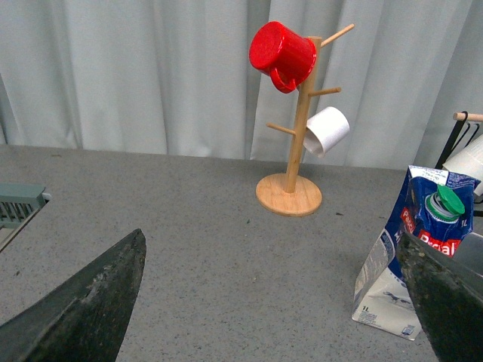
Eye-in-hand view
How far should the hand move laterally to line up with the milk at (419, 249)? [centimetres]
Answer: 4.3 centimetres right
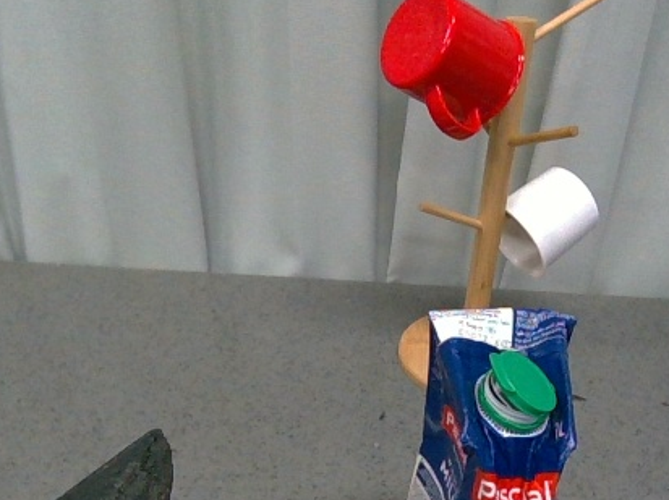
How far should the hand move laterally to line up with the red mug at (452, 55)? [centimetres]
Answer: 3.7 centimetres right
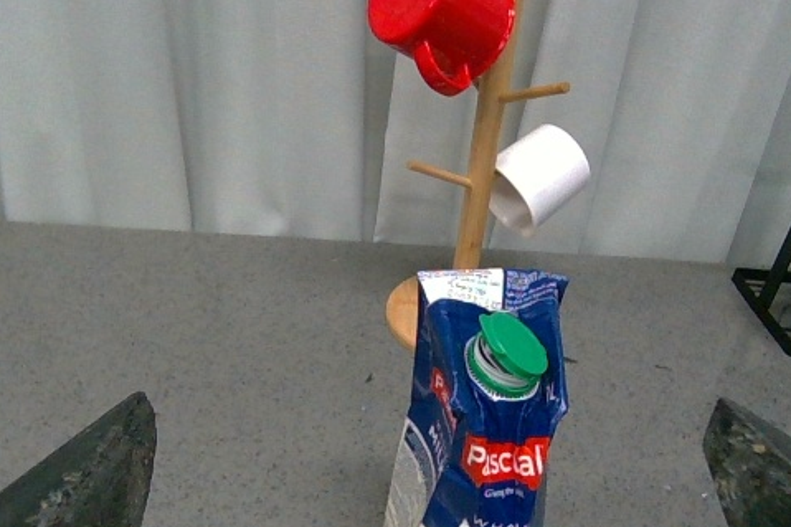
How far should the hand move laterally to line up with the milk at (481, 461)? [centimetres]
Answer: 3.5 centimetres right
